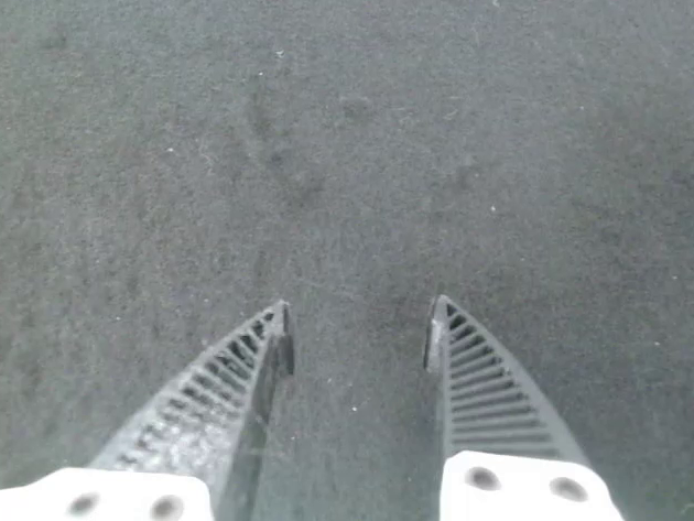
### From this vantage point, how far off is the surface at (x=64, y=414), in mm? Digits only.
170

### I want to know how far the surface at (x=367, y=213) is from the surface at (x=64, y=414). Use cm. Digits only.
12.5

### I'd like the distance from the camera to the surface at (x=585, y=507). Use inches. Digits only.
2.9

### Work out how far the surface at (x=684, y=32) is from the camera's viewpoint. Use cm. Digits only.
19.4

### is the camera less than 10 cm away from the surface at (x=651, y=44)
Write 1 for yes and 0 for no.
0

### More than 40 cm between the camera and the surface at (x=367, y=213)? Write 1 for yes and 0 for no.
0

